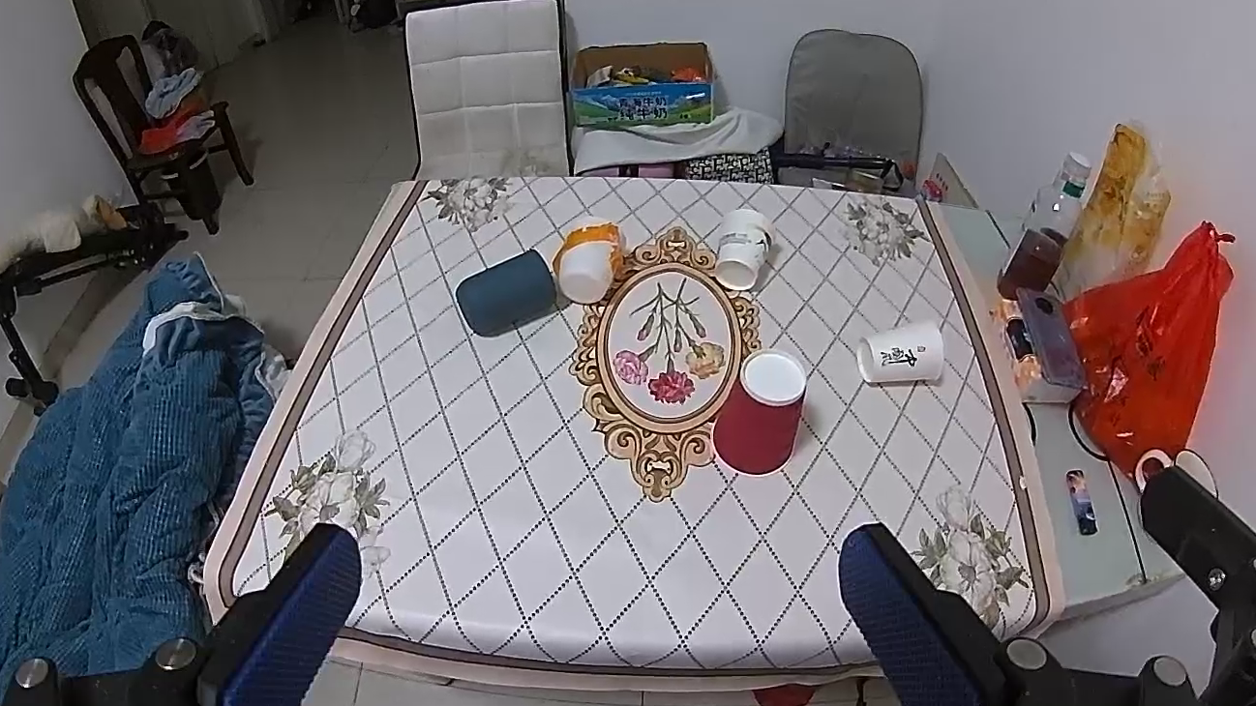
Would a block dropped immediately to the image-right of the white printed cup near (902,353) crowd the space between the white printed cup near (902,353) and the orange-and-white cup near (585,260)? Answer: No.
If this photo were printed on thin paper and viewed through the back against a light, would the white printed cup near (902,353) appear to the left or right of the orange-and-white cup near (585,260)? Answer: Left.
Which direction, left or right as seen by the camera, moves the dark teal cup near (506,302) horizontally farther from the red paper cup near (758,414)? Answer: Left.
